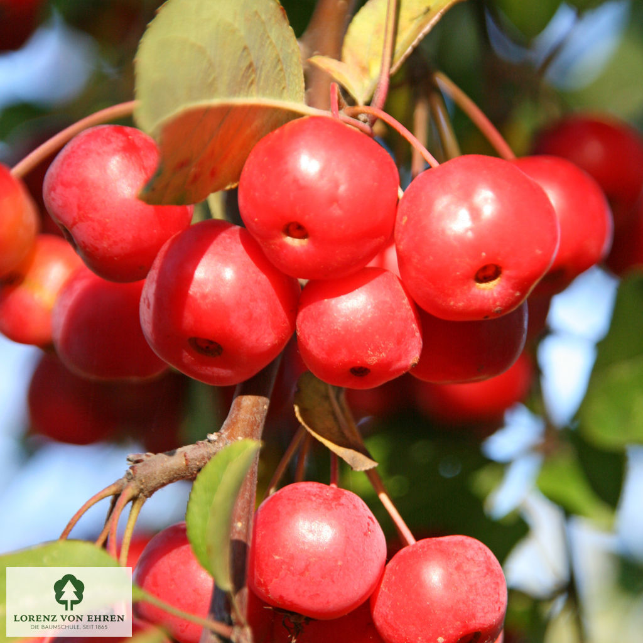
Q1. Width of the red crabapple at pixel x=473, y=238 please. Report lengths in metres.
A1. Around 0.025 m across.

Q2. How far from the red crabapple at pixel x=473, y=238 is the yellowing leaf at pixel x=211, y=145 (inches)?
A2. The distance is about 1.6 in.

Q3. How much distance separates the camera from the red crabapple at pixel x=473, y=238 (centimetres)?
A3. 15.9 cm.

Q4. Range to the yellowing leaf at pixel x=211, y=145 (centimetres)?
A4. Estimated at 15.9 cm.

